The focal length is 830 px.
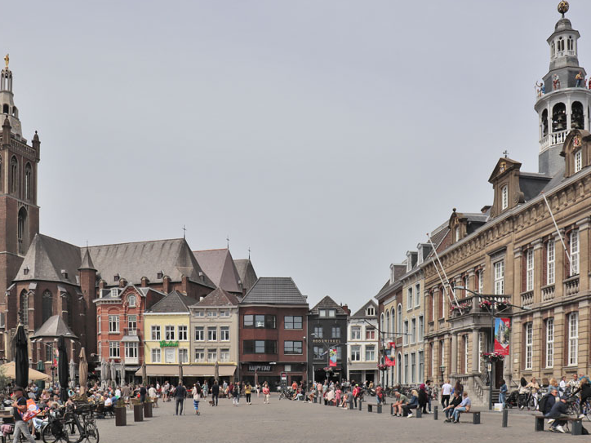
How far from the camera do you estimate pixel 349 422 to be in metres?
29.4

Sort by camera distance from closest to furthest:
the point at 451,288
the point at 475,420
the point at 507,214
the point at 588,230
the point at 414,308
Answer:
the point at 475,420 < the point at 588,230 < the point at 507,214 < the point at 451,288 < the point at 414,308

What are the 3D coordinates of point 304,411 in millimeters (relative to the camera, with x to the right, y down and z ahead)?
(424, 9369, 40922)

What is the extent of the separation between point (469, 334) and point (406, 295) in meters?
20.1

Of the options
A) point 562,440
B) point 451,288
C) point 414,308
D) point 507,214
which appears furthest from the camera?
point 414,308

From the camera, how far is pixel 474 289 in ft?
162

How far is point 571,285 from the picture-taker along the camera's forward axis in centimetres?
3607

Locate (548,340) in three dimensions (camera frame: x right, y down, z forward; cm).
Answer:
(1176, 555, 3860)

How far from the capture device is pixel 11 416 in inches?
928

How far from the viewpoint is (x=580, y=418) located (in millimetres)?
20123

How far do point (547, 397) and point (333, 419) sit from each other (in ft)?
37.8

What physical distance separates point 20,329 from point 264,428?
10230mm

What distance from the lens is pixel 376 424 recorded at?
27.4 metres

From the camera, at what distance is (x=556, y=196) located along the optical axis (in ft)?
123

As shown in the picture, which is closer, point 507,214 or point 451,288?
point 507,214

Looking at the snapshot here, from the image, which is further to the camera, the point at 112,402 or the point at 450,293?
the point at 450,293

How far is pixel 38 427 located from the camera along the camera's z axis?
843 inches

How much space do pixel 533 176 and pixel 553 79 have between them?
8343mm

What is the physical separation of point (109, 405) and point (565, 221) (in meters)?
21.8

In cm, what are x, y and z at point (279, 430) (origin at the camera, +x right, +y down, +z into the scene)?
(-47, 624, 2482)

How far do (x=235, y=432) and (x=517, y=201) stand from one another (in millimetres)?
23940

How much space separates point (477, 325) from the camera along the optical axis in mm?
44072

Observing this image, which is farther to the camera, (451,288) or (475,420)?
(451,288)
